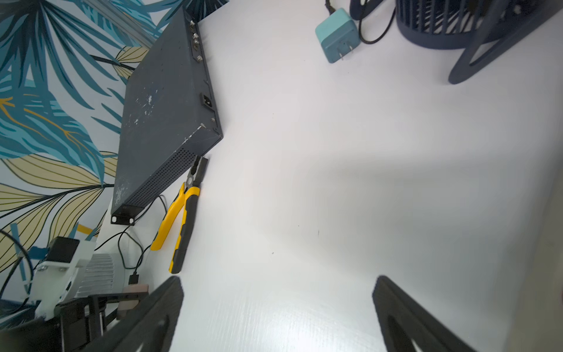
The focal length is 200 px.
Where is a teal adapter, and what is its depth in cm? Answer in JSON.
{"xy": [337, 31], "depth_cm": 23.4}
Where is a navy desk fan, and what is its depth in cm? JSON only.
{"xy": [437, 23], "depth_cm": 18.3}
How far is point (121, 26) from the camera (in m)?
0.607
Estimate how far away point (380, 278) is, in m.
0.091
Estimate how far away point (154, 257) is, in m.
0.354
